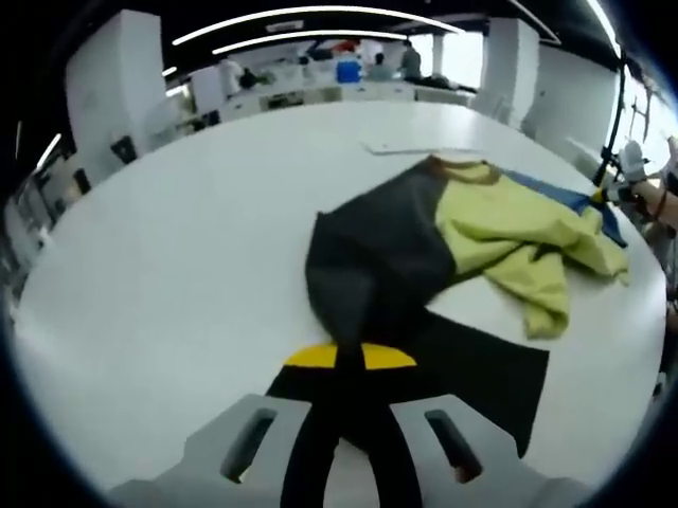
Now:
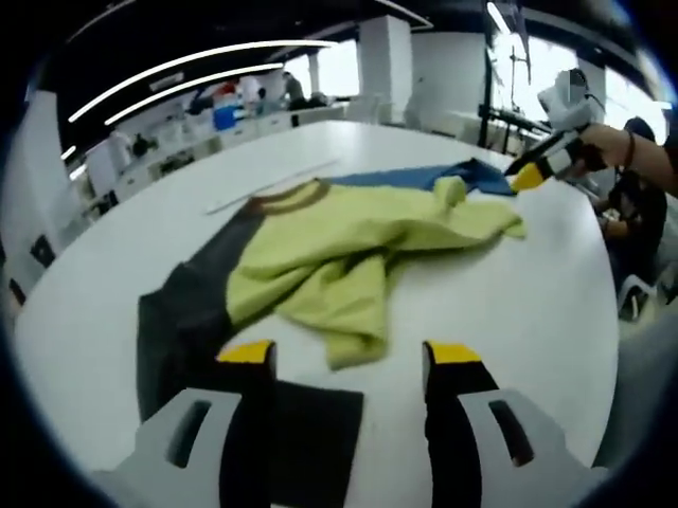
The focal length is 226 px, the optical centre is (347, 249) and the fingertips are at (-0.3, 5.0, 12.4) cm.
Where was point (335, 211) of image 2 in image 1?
[514, 200]
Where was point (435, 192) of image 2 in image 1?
[585, 217]
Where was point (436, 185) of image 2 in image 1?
[586, 212]
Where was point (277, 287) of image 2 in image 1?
[492, 251]
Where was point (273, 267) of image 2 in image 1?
[487, 231]
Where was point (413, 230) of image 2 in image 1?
[584, 244]
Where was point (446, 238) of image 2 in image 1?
[597, 261]
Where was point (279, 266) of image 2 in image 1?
[492, 232]
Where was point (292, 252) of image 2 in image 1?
[503, 224]
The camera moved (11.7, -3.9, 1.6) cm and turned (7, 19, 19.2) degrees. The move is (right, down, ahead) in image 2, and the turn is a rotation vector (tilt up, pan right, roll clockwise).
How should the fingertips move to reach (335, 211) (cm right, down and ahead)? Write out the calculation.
Match in image 1: (514, 200)
Lens distortion: too large to triangulate
Depth by eye ≈ 28.0 cm
Right of the camera = (x - centre x) × depth / focal length = (335 - 347) × 28.0 / 226 = -1.5 cm
Down from the camera = (y - centre y) × depth / focal length = (211 - 249) × 28.0 / 226 = -4.7 cm
Offset = (right, down, depth) - fingertips = (-1.5, -4.7, 28.0) - (-0.3, 5.0, 12.4) = (-1.2, -9.7, 15.6) cm
Between the fingers? no
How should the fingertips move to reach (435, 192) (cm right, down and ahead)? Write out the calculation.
Match in image 1: (585, 217)
Lens distortion: too large to triangulate
Depth by eye ≈ 25.6 cm
Right of the camera ≈ 10.9 cm
Down from the camera ≈ -7.0 cm
Offset = (right, down, depth) - fingertips = (10.9, -7.0, 25.6) - (-0.3, 5.0, 12.4) = (11.2, -12.0, 13.2) cm
Between the fingers? no
